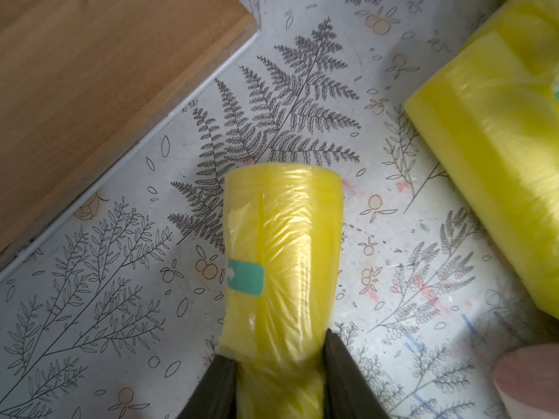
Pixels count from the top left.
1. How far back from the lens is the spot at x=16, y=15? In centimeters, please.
13.3
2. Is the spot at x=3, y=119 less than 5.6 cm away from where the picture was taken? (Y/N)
N
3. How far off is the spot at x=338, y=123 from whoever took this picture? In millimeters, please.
148
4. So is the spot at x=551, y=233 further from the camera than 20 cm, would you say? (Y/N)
N
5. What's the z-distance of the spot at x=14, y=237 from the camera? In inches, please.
4.9
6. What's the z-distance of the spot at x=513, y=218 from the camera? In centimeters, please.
11.6
